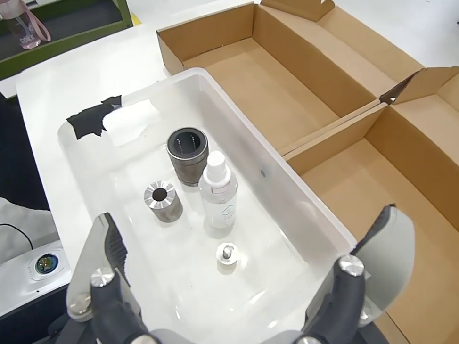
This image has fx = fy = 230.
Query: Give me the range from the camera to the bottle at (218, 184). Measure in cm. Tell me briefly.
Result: The estimated depth of the bottle at (218, 184) from the camera is 20.4 cm.
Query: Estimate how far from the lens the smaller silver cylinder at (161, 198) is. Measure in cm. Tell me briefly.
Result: The range from the camera to the smaller silver cylinder at (161, 198) is 27.7 cm.
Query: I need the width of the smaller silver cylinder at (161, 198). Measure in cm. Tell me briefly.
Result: Side to side, the width of the smaller silver cylinder at (161, 198) is about 3.5 cm.
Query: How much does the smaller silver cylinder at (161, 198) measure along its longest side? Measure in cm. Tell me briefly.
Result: Judging from the image, the smaller silver cylinder at (161, 198) is about 5.6 cm long.
